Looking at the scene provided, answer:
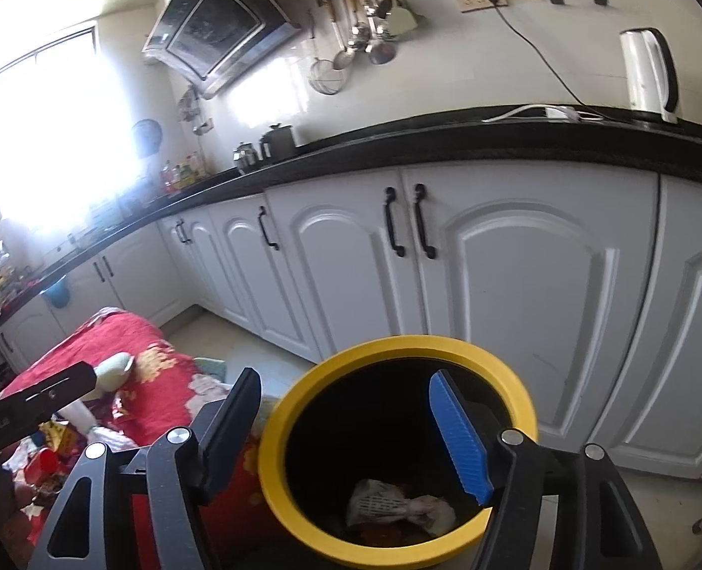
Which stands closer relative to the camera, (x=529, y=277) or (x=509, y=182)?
(x=509, y=182)

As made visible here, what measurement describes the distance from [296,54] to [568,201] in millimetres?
1266

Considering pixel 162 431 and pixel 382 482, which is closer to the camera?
pixel 162 431

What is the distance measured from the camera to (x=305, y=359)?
1163 millimetres

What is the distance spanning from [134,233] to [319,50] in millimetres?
1377

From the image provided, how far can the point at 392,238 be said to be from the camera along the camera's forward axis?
52.6 centimetres

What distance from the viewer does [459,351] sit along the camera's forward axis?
0.336m

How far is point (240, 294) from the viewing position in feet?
3.859

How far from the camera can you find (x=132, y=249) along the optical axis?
1.440m

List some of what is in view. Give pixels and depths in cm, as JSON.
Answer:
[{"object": "bin", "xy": [293, 510], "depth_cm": 20.8}]

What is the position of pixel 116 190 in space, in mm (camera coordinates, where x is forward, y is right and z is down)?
(1670, -1687, -711)

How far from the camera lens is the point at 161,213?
1.355 metres

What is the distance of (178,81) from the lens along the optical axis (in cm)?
170.7

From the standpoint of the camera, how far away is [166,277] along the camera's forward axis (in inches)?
63.63

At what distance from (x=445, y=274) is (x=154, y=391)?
477 millimetres

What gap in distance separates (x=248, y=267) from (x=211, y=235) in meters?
0.247

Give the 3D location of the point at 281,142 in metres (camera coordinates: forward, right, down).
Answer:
(1.242, -0.306, -0.637)

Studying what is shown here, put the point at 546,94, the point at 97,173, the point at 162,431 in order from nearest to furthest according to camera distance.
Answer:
the point at 162,431 < the point at 546,94 < the point at 97,173
